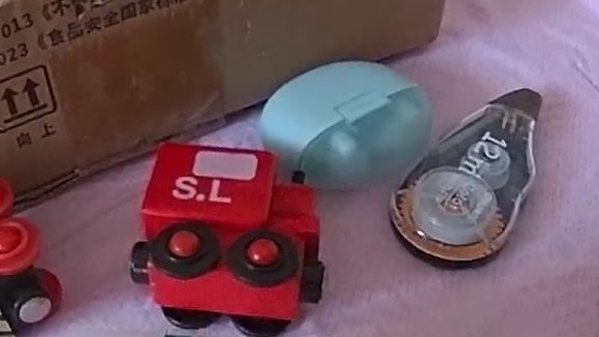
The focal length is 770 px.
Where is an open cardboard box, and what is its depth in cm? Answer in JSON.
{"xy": [108, 78], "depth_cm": 23.0}
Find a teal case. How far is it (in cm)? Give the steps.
Location: (343, 135)
Edge pixels: (259, 134), (432, 117)
Size in the image = sqrt((432 - 259)**2 + (134 - 117)**2) = 174 px
Real size ~ 5.8 cm
Distance = focal length * real size / size in the image = 770 * 5.8 / 174 = 25.7 cm
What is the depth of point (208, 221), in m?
0.212
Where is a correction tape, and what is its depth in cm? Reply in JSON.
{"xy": [465, 192], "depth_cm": 24.1}
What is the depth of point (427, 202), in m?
0.239
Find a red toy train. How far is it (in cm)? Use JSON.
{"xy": [227, 233], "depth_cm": 21.1}
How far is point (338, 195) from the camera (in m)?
0.252
